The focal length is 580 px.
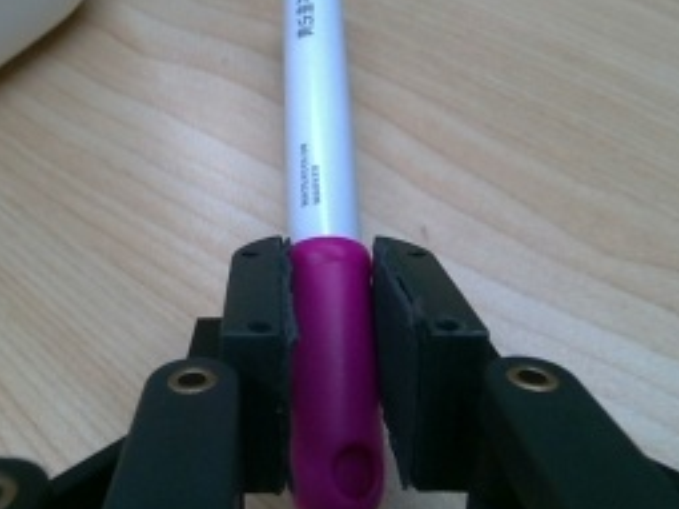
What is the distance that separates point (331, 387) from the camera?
85 millimetres

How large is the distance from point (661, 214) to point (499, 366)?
9.7 centimetres

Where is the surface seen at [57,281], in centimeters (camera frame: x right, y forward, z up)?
(-6.4, 12.5, -0.6)

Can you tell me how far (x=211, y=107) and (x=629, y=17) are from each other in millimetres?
128

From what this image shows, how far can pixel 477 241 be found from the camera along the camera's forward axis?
13.8 cm

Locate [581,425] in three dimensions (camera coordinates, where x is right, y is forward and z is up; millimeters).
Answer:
(25, 62, -18)

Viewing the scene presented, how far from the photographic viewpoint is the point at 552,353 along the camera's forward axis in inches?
4.99

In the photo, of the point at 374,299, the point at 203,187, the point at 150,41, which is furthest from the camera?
the point at 150,41

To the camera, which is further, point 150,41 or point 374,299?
point 150,41

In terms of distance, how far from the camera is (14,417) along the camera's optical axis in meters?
0.11

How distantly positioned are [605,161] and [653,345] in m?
0.05

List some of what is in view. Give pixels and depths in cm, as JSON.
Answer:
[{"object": "magenta-capped marker", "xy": [323, 137], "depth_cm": 11.5}]

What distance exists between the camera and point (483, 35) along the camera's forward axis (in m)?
0.17

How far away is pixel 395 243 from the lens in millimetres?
97

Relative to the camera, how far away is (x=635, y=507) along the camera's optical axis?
52mm

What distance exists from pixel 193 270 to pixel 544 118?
10.0 centimetres

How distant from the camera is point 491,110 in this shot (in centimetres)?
15.9

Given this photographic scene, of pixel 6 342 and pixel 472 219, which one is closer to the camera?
pixel 6 342
